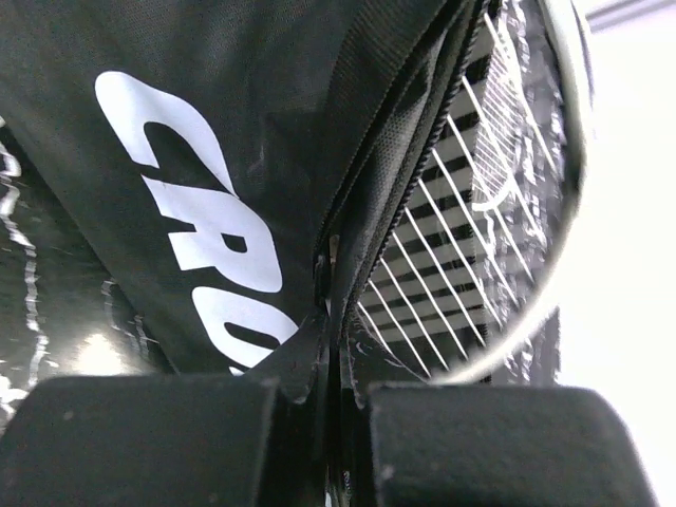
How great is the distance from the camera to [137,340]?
9.57 inches

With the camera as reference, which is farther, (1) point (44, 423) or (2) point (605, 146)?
(2) point (605, 146)

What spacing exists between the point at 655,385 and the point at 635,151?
0.36 metres

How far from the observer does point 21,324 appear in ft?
0.68

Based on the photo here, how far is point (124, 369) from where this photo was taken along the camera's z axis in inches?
9.40

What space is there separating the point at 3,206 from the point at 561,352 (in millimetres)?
709

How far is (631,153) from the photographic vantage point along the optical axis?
24.39 inches

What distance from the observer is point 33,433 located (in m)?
0.03

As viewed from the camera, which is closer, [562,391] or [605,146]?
[562,391]

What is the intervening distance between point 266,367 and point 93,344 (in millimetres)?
189

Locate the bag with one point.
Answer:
(180, 137)

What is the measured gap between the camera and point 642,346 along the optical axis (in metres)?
0.63

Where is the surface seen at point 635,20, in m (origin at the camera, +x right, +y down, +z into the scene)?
(0.434, -0.348, 0.599)

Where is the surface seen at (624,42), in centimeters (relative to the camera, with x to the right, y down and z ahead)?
(42.8, -32.2, 61.1)

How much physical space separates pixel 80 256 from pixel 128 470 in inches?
9.12

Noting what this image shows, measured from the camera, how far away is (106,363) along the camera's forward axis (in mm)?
232

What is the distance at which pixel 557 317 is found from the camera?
2.083 feet

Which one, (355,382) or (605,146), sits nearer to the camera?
(355,382)
